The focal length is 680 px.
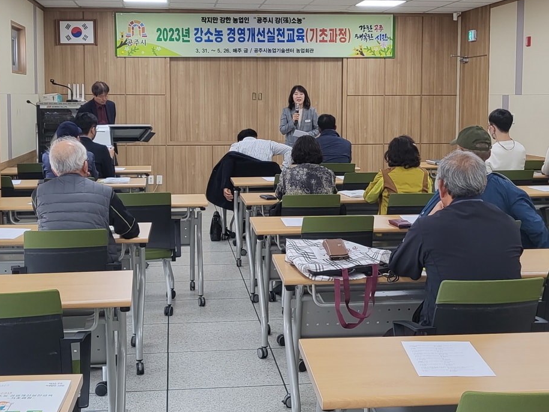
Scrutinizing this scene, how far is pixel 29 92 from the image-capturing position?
29.8ft

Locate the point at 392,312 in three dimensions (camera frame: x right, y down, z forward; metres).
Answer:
(0.57, 0.51, 3.31)

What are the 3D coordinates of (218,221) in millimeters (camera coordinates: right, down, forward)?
(-613, 165, 7468)

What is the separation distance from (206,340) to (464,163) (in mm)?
2276

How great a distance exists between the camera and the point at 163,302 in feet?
17.3

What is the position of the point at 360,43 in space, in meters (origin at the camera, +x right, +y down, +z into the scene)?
(1.42, -2.69, 11.14)

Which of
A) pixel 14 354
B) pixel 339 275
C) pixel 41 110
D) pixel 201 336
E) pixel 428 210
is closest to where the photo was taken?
pixel 14 354

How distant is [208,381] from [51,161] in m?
1.47

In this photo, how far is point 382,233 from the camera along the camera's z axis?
4324 mm

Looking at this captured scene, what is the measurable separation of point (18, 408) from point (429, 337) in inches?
51.3

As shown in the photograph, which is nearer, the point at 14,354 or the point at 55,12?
the point at 14,354

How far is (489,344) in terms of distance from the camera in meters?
2.23

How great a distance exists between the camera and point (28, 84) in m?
9.07

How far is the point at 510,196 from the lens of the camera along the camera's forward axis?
3.61 m

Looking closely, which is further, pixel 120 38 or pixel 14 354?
pixel 120 38

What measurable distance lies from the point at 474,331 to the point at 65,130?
14.4 feet

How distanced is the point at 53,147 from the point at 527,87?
723 centimetres

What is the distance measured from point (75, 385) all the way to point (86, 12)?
31.4 ft

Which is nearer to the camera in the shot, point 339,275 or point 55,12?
point 339,275

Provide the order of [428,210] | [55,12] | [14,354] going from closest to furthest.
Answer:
[14,354] → [428,210] → [55,12]

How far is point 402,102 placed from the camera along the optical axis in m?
11.4

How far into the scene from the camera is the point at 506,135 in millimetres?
6442

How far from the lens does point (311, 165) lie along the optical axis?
16.5ft
